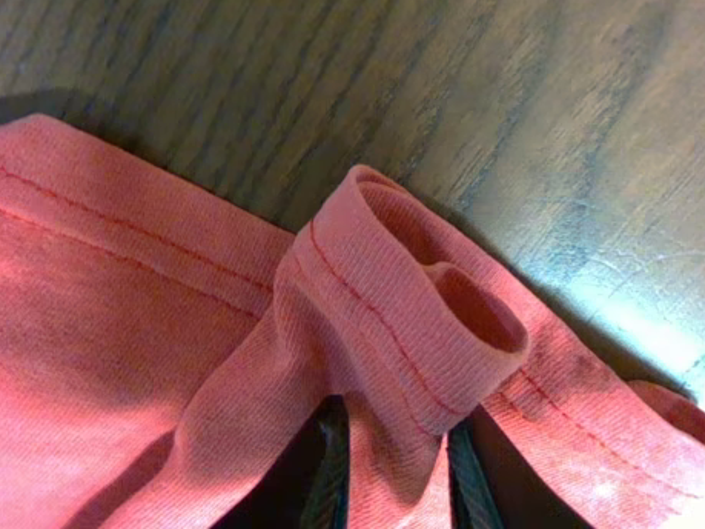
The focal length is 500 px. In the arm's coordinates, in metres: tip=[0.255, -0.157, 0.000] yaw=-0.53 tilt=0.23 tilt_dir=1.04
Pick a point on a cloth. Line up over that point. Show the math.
Cloth: pixel (142, 329)
Spot straight below the gripper: (393, 433)
Offset right in the image ≈ -0.048 m
Offset up in the image ≈ 0.019 m
Image right, in the arm's axes = (cos(yaw), sin(yaw)) = (cos(-0.53), sin(-0.53)) = (0.863, -0.506)
Image up, in the arm's axes = (-sin(yaw), cos(yaw)) = (0.506, 0.863)
Move = offset right * image right + offset up * image up = -0.048 * (0.863, -0.506) + 0.019 * (0.506, 0.863) = (-0.032, 0.041) m
New position = tip + move = (0.255, -0.157) + (-0.032, 0.041) = (0.223, -0.116) m
Distance to move = sqrt((-0.032)^2 + 0.041^2) = 0.052 m
Already lined up (within 0.02 m)? 0.052 >= 0.02, so no
